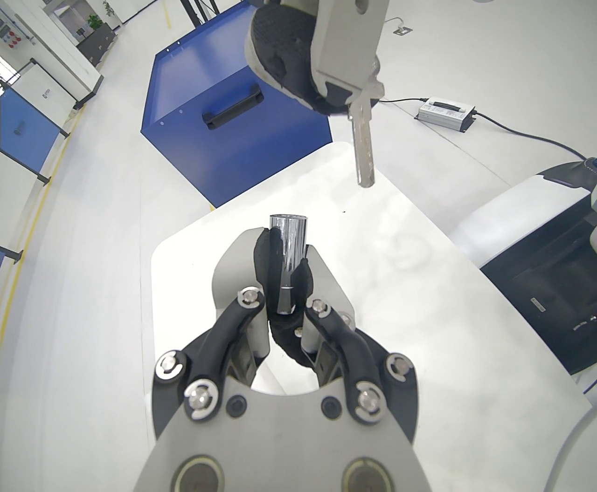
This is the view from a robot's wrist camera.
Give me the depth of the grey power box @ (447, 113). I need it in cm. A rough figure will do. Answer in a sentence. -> From where the picture was taken, the grey power box @ (447, 113) is about 116 centimeters away.
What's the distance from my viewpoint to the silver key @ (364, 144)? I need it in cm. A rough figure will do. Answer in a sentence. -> In camera coordinates, the silver key @ (364, 144) has a depth of 9 centimeters.
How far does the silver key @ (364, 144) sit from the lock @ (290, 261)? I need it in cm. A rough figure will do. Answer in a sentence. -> The 3D distance between the lock @ (290, 261) and the silver key @ (364, 144) comes to 6 centimeters.
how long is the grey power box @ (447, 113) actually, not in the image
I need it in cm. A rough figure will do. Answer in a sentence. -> In the real world, the longest dimension of the grey power box @ (447, 113) is about 29 centimeters.
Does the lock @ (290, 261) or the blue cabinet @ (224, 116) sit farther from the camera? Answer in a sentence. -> Given the lock @ (290, 261) and the blue cabinet @ (224, 116), the farther one from the lens is the blue cabinet.
